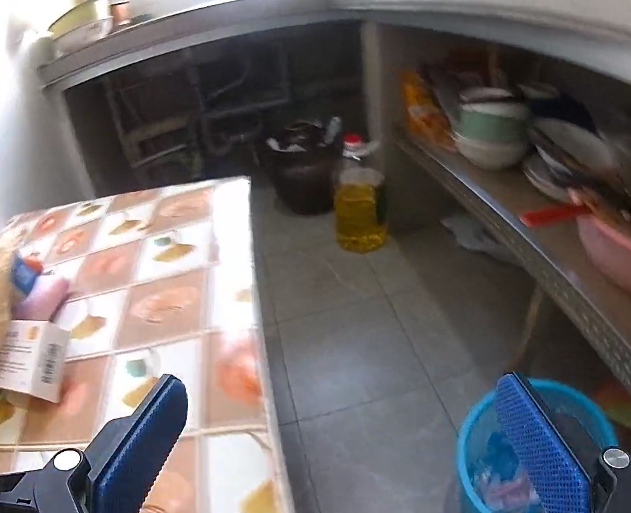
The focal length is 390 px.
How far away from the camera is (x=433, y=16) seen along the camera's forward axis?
54.2 cm

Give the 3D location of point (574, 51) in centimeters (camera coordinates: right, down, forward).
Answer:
(26.9, -22.5, 29.7)

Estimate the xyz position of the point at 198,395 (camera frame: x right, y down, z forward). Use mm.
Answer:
(-89, 103, 268)

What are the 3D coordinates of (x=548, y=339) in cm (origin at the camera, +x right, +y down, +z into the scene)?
(55.1, 19.3, 77.5)

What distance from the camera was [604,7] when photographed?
201 millimetres

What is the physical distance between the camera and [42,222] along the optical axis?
0.595 metres

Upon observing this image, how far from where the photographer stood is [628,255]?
371 millimetres

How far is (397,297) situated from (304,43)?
985 mm

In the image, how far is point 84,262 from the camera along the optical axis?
454 millimetres

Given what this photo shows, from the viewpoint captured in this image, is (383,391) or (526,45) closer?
(526,45)

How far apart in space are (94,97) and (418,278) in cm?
134.4

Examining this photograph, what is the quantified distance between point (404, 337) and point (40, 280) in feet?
2.486

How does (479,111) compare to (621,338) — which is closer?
(621,338)

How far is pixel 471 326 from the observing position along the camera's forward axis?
869 mm

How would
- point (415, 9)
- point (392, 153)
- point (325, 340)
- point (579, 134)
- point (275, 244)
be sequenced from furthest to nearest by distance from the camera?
point (275, 244) → point (392, 153) → point (325, 340) → point (579, 134) → point (415, 9)

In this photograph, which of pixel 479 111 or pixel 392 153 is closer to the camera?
pixel 479 111

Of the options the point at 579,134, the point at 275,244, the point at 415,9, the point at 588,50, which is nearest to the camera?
the point at 588,50

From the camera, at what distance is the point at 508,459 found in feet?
1.687

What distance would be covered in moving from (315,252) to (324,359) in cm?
41.3

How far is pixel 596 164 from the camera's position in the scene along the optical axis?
53.7 cm

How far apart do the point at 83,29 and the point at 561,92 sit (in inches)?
56.11

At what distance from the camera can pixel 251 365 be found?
288 millimetres

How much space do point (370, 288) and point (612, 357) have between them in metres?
0.692
